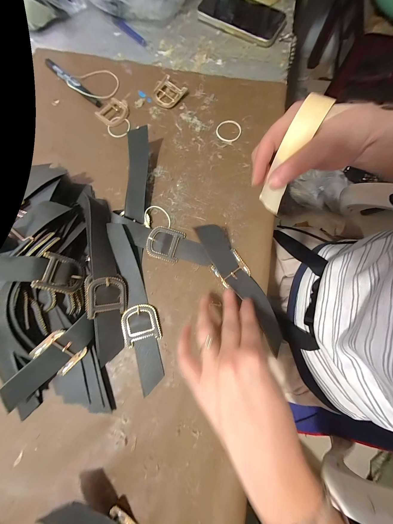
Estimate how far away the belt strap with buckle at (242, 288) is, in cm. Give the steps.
Opposite edges: (203, 225), (279, 350)
Physical size parallel to the image plane ≈ 20.7 cm
Size in the image = √((279 − 203)² + (350 − 225)²) = 146 px
Focal length ≈ 190 px
Depth = focal length × physical size ÷ size in the image = 190 × 20.7 ÷ 146 = 26.9 cm
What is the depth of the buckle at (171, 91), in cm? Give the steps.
Opposite edges: (174, 84), (159, 105)
Physical size parallel to the image plane ≈ 4.6 cm
Size in the image = √((174 − 159)² + (105 − 84)²) = 26 px
Depth = focal length × physical size ÷ size in the image = 190 × 4.6 ÷ 26 = 33.6 cm
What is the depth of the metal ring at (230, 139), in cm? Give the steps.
Opposite edges: (215, 131), (241, 131)
Physical size parallel to the image plane ≈ 4.4 cm
Size in the image = 241 − 215 = 26 px
Depth = focal length × physical size ÷ size in the image = 190 × 4.4 ÷ 26 = 32.2 cm
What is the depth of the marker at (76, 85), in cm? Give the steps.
Opposite edges: (44, 60), (102, 105)
Physical size parallel to the image plane ≈ 12.7 cm
Size in the image = √((102 − 44)² + (105 − 60)²) = 73 px
Depth = focal length × physical size ÷ size in the image = 190 × 12.7 ÷ 73 = 33.1 cm
